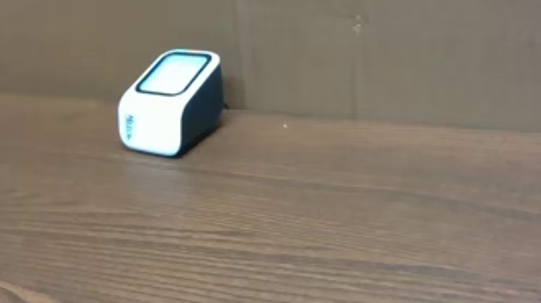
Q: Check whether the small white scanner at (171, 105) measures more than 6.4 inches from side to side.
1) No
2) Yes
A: 1
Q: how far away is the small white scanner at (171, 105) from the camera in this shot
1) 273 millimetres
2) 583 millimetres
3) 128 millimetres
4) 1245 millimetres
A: 2
